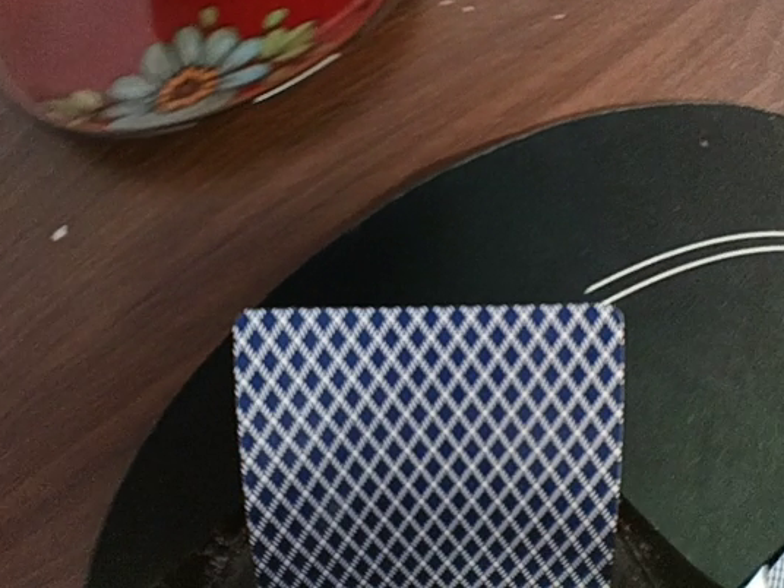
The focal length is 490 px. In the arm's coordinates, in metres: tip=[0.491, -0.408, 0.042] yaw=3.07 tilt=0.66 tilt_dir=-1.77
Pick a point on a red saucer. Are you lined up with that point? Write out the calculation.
Red saucer: pixel (155, 21)
Spot straight below the gripper: (434, 506)
Offset right in the image ≈ -0.089 m
Offset up in the image ≈ 0.130 m
Image right, in the arm's axes = (cos(yaw), sin(yaw)) = (cos(3.07), sin(3.07)) = (-0.997, 0.072)
Image up, in the arm's axes = (-sin(yaw), cos(yaw)) = (-0.072, -0.997)
Move = offset right × image right + offset up × image up = -0.089 × (-0.997, 0.072) + 0.130 × (-0.072, -0.997) = (0.079, -0.136) m
Target = tip + move = (0.491, -0.408) + (0.079, -0.136) = (0.570, -0.544) m
Length of the move = √(0.079² + (-0.136)²) = 0.157 m
Lined up (within 0.02 m)? 0.157 ≥ 0.02, so no
